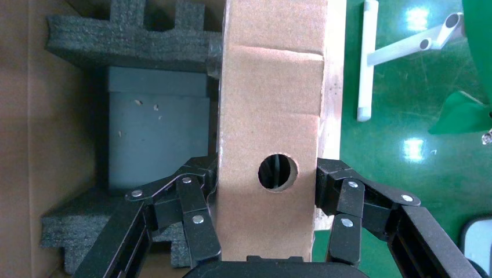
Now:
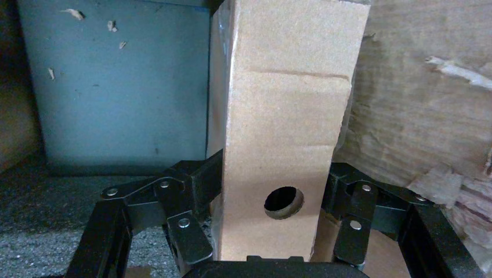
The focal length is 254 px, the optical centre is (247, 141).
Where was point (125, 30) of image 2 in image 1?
[163, 109]
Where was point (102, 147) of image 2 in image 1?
[142, 177]
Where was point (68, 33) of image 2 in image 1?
[132, 112]
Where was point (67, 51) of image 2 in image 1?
[130, 121]
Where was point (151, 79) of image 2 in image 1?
[175, 135]
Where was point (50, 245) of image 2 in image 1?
hidden
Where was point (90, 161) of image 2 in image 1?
[134, 187]
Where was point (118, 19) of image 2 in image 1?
[159, 104]
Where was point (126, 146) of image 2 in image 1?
[156, 177]
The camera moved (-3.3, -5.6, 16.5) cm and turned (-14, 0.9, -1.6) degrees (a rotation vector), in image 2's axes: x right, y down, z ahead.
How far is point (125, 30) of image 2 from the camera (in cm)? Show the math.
Match in image 1: (163, 109)
Lens distortion: small
With the camera's turn undone = (163, 109) rotated by (14, -0.9, 1.6) degrees = (155, 40)
Parallax in x = 155 - 125 = 30 px
Pixels from centre = 155 - 247 = -92 px
Depth = (focal length * move right - pixels from centre * move ahead) / parallax = (254 * (-3.3) - (-92) * 16.5) / 30 = (-838.2 - (-1518)) / 30 = 679.8 / 30 = 22.7 cm
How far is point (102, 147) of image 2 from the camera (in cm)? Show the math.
Match in image 1: (142, 177)
Lens distortion: small
With the camera's turn undone = (142, 177) rotated by (14, -0.9, 1.6) degrees = (138, 112)
Parallax in x = 138 - 102 = 36 px
Pixels from centre = 138 - 247 = -109 px
Depth = (focal length * move right - pixels from centre * move ahead) / parallax = (254 * (-3.3) - (-109) * 16.5) / 36 = (-838.2 - (-1798.5)) / 36 = 960.3 / 36 = 26.7 cm
